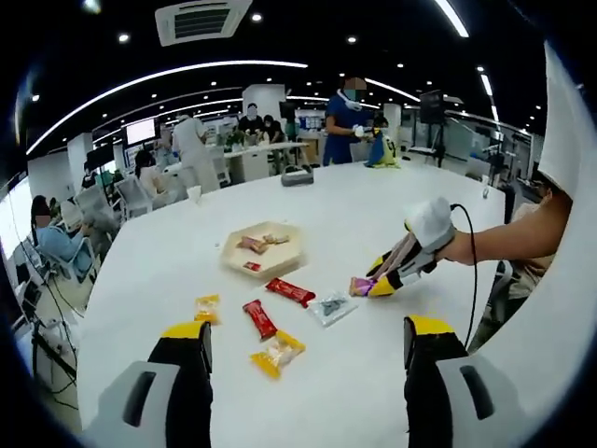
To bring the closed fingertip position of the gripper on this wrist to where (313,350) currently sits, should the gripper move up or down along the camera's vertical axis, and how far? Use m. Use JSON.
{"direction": "down", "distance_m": 0.135}

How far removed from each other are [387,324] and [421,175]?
121.0 centimetres

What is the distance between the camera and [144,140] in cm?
185.7

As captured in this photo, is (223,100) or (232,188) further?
(223,100)

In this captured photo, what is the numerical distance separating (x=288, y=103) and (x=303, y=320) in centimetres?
408.7

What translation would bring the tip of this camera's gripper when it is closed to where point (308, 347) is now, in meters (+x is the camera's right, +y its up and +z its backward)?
(0.009, -0.132, -0.143)

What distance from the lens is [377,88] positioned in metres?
4.521

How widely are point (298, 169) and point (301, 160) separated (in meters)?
3.050

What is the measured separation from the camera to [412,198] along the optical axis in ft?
2.578

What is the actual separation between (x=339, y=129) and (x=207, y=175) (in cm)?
157.7

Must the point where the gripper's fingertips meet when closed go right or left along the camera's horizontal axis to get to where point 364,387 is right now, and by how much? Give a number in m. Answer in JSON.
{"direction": "right", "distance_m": 0.086}

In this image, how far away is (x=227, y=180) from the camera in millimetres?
2628

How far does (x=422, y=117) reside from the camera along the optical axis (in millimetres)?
1632

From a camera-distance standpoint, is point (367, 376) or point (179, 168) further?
point (179, 168)

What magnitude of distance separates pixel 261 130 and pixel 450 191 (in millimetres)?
3764

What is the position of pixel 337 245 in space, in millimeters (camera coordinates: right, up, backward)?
(86, -43, -507)

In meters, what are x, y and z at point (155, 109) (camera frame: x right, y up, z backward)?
(-4.610, 3.710, -3.964)

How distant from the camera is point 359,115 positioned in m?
1.404

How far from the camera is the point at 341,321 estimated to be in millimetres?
307

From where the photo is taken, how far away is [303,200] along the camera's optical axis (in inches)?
31.30

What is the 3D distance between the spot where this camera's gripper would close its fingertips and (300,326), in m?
0.211

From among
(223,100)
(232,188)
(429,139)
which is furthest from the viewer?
(223,100)

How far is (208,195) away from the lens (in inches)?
37.63

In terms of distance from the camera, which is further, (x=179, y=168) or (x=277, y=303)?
(x=179, y=168)

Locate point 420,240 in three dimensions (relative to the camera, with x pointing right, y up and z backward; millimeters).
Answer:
(173, -16, -257)

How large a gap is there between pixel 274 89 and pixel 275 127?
7.462 feet

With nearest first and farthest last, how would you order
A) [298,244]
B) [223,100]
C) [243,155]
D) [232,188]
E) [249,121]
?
[298,244] → [232,188] → [243,155] → [249,121] → [223,100]
